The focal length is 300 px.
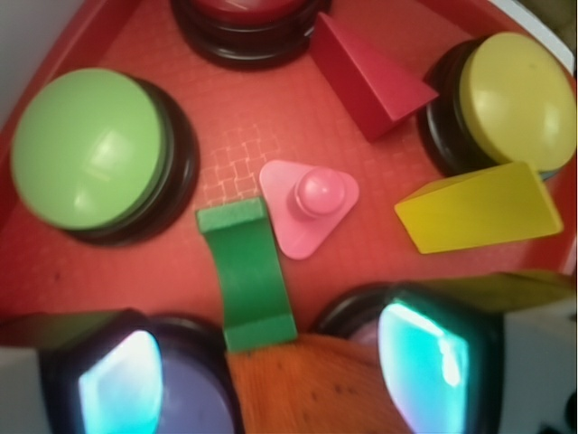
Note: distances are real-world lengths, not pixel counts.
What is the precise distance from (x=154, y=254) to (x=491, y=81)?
0.596 feet

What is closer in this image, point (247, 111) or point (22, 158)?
point (22, 158)

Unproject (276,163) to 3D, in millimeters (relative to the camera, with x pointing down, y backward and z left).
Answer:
(-28, -142, -1)

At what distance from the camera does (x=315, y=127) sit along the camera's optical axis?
15.7cm

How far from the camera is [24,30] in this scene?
12.8 centimetres

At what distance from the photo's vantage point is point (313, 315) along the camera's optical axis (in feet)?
0.50

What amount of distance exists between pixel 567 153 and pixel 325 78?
126 mm

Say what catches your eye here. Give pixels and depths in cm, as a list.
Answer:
- green button (86,149): 12.3 cm
- yellow block (479,212): 12.0 cm
- small dark green wooden block (248,276): 13.9 cm
- yellow button (515,95): 12.3 cm
- red wedge (366,68): 12.9 cm

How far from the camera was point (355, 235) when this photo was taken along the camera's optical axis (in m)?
0.15

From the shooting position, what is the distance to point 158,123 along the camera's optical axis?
0.13 m

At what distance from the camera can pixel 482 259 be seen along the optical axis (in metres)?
0.16

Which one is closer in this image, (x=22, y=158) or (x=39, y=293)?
(x=22, y=158)

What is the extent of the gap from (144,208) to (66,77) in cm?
7.0

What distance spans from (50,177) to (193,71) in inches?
3.51

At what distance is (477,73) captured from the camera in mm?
126

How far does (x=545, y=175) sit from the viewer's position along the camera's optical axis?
0.13 metres

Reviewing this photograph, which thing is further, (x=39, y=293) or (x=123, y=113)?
(x=39, y=293)

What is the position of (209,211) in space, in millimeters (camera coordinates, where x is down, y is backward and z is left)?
(-4, -125, 28)
